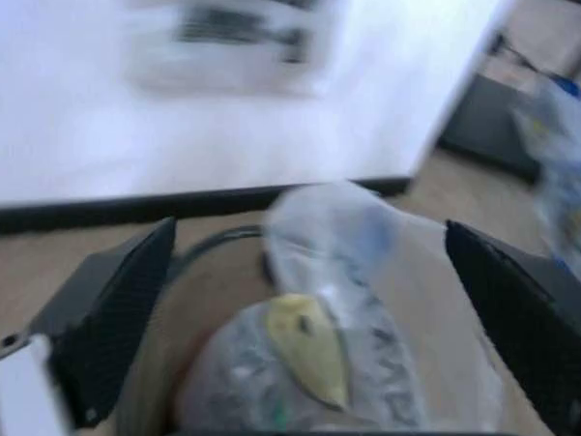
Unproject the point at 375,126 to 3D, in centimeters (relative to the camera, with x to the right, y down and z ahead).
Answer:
(17.7, -14.2, 65.6)

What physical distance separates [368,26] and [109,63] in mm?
386

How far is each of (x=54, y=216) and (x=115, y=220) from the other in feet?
0.29

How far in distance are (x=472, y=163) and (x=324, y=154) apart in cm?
63.8

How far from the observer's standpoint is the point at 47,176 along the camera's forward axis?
0.46m

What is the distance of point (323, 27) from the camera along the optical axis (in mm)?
469

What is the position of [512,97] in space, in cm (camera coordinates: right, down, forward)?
(86.4, -35.1, 123.1)

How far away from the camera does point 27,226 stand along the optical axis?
1.615 feet

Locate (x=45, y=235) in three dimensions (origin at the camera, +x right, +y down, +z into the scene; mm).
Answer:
(-404, 22, 508)

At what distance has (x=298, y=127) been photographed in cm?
58.3

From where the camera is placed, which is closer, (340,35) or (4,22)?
(4,22)

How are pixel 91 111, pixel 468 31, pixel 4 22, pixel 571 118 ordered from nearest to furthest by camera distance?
pixel 4 22
pixel 91 111
pixel 468 31
pixel 571 118

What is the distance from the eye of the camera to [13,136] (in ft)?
1.35

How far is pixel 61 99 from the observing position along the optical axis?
407 mm

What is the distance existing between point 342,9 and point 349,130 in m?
0.20

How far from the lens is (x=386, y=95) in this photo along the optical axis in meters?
0.61

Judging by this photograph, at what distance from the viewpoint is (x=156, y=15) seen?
0.37 metres

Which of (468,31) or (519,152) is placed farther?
(519,152)

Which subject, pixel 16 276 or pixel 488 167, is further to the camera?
pixel 488 167

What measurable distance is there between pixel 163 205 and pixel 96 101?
0.18 metres

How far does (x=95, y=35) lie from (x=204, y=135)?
0.602 feet

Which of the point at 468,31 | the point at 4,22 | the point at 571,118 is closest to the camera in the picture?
the point at 4,22

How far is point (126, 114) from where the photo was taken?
45.1cm
